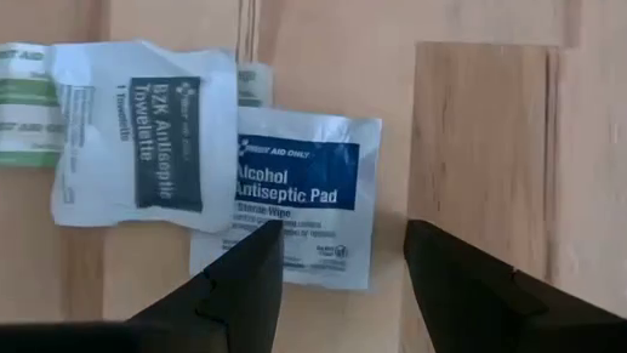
Q: How far into the scene is the alcohol pad packet at column 306, row 192, counting from the camera in centimetres? Tell me briefly.
A: Depth: 10.6 cm.
Q: Tell me how far into the scene the green-striped bandage strip at column 17, row 107 sits, measured from the camera. Use centimetres. Tell me briefly.
A: Roughly 10.8 cm from the viewpoint.
Q: Next, the distance between the towelette packet at column 143, row 137 and the green-striped bandage strip at column 17, row 107. Use centimetres. Tell me briefly.
A: Somewhere around 3.8 cm.
Q: Camera distance of the point at column 468, row 152 in centimetres? Tell me briefly.
A: The depth is 10.7 cm.
Q: What's the range from the camera to the towelette packet at column 143, row 137 in centimetres? Tell me briefly.
A: Approximately 10.5 cm.
Q: The point at column 20, row 312 — depth in centimetres? Tell me briefly.
A: It's 11.6 cm away.
Q: For the log: distance between the alcohol pad packet at column 306, row 192 and the point at column 570, row 91 in centimetres? Tell me briefly.
A: Just about 7.6 cm.
